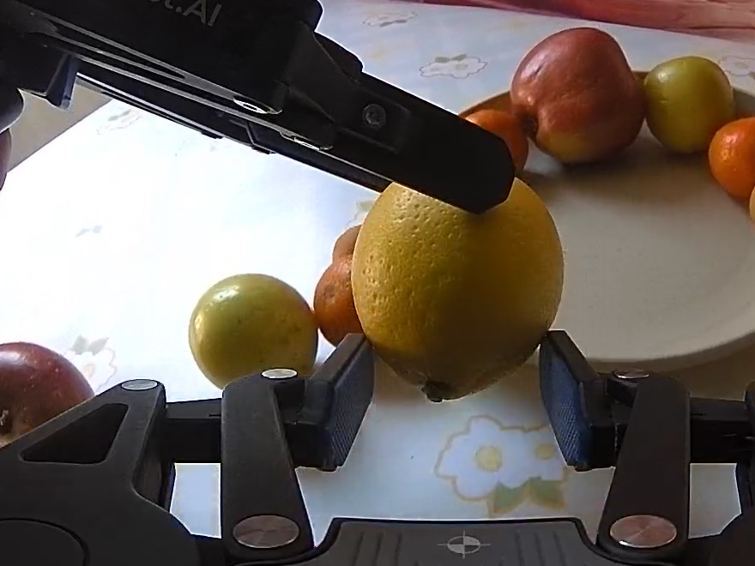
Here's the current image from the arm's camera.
* **camera range to the green fruit at (688,92) (centimetres):** 28.1
* **gripper opening for the lemon at (454,292) (centimetres):** 4.7
* **point-to-point distance the tangerine at (750,149)–the red apple at (15,386) (centimetres):** 29.9
